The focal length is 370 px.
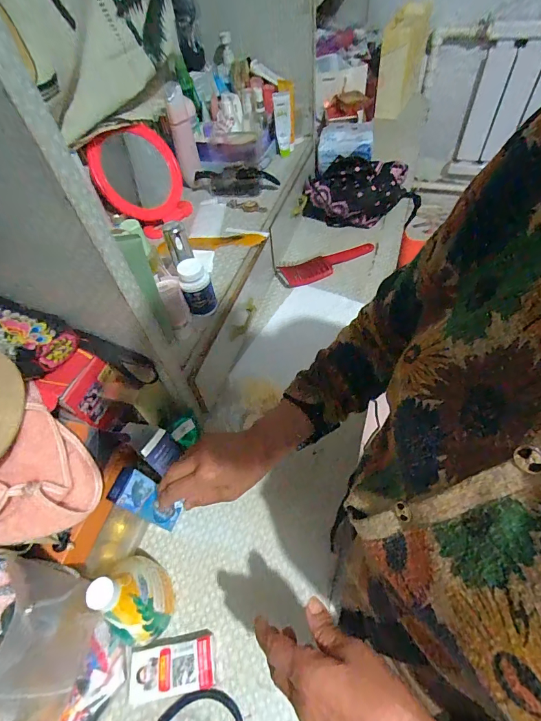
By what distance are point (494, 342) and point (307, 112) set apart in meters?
0.960

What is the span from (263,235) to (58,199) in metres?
0.456

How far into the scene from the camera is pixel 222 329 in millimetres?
629

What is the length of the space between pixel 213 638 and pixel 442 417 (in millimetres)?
444

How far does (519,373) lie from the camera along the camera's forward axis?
0.637ft

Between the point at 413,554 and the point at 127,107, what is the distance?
2.688 ft

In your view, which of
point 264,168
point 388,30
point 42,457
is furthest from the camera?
point 388,30

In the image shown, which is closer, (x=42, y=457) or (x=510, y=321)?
(x=510, y=321)

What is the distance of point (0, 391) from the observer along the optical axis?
394mm

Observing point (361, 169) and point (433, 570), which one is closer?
point (433, 570)

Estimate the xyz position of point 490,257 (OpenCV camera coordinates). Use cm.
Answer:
(13.8, -6.5, 22.9)

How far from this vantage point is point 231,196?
788 millimetres

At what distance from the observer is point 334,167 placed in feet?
3.088

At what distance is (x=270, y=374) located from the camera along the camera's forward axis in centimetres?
79.3

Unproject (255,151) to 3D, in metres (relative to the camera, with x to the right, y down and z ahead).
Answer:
(-0.035, -0.476, 0.834)

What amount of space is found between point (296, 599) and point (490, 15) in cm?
195.8

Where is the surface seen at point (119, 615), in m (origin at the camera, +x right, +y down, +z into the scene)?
(-0.168, 0.285, 0.407)

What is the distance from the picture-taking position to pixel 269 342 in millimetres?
791

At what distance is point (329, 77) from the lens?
3.628 ft

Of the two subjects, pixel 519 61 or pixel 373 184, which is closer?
pixel 373 184

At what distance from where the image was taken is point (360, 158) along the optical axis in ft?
3.167

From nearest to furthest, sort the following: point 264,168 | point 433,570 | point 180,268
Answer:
point 433,570 → point 180,268 → point 264,168

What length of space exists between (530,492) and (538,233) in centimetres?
13.7
